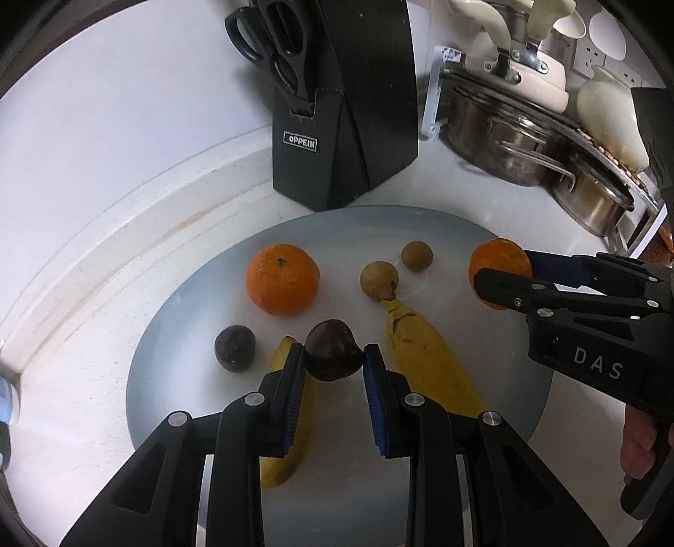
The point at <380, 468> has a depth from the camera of 11.5 centimeters.
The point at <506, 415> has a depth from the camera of 12.1 centimeters.
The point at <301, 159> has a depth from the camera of 20.9 centimeters.
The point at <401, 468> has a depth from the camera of 11.4 centimeters.
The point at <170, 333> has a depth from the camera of 14.9 centimeters.
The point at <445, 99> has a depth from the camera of 29.5 centimeters.
